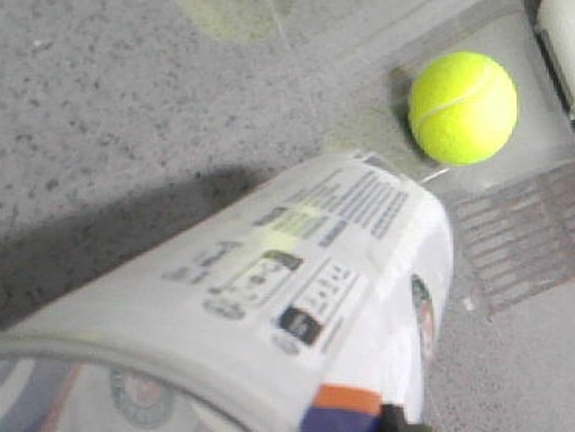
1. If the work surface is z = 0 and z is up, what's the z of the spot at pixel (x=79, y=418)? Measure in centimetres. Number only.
3
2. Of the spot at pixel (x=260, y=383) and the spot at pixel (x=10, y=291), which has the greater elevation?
spot at pixel (x=260, y=383)
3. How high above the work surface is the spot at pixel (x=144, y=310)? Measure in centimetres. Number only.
8
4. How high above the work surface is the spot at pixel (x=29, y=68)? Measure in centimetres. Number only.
0
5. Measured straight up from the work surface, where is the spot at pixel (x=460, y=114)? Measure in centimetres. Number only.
3
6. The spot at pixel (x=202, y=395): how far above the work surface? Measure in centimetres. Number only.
9
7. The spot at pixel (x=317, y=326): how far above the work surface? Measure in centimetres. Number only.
9
